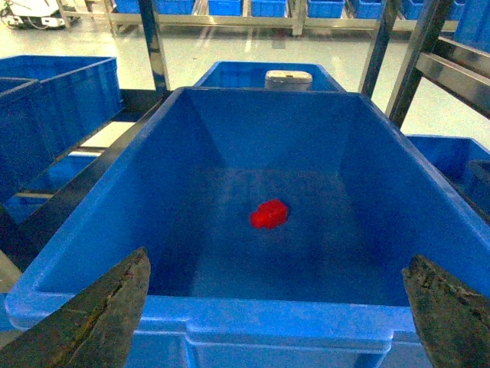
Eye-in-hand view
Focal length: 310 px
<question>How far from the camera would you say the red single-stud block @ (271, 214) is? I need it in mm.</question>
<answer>494</answer>
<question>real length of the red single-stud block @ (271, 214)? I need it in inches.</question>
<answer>2.6</answer>
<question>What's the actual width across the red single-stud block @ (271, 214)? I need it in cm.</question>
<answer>4.4</answer>
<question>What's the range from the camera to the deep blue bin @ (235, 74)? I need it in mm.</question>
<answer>972</answer>
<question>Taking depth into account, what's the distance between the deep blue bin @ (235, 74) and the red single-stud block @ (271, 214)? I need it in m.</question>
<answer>0.633</answer>
